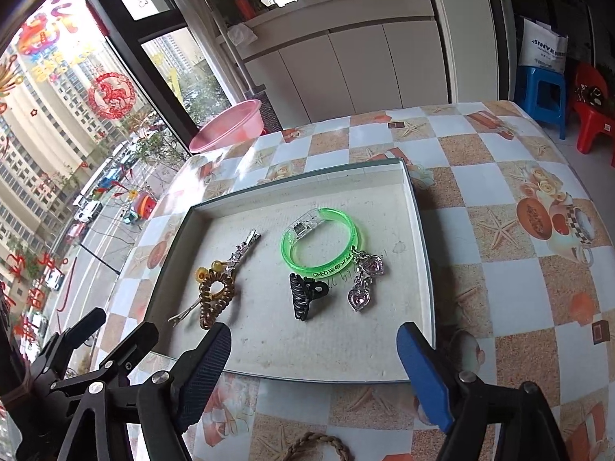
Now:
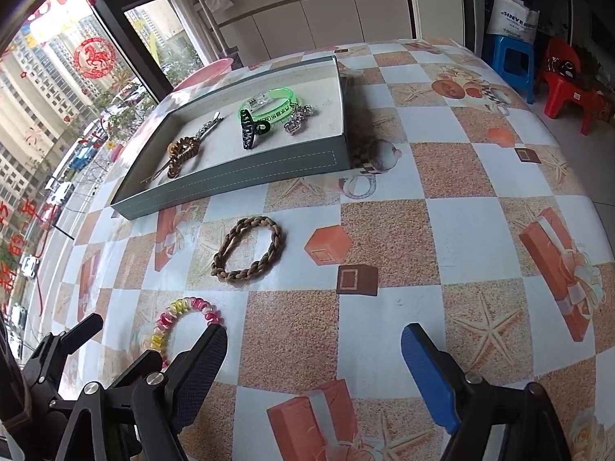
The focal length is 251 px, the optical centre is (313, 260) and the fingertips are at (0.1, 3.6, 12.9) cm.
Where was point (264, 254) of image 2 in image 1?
out of view
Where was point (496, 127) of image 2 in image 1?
[579, 291]
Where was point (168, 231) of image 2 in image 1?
[214, 404]
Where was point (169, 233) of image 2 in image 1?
[216, 406]
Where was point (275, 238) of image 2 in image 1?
out of view
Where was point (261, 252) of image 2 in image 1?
out of view
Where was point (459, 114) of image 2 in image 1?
[547, 271]
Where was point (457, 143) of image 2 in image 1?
[541, 330]
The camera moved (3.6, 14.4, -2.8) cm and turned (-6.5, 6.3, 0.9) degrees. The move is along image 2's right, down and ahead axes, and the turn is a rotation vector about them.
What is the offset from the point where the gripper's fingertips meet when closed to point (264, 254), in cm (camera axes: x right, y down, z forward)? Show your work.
In image 1: out of view, so can't triangulate
Estimated depth ≈ 17.4 cm
Right of the camera = (x - centre x) · depth / focal length = (264 - 313) · 17.4 / 251 = -3.4 cm
Down from the camera = (y - centre y) · depth / focal length = (254 - 260) · 17.4 / 251 = -0.4 cm
From the fingertips = (right, down, depth) - fingertips = (-3.4, -0.4, 17.4) - (0.1, 3.6, 12.9) = (-3.5, -4.0, 4.5) cm
Between the fingers? no
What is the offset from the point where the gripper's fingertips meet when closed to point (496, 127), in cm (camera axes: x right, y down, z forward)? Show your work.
In image 1: (579, 291)
Lens distortion: too large to triangulate
Estimated depth ≈ 17.7 cm
Right of the camera ≈ 18.7 cm
Down from the camera ≈ -13.6 cm
From the fingertips = (right, down, depth) - fingertips = (18.7, -13.6, 17.7) - (0.1, 3.6, 12.9) = (18.6, -17.2, 4.8) cm
Between the fingers? no
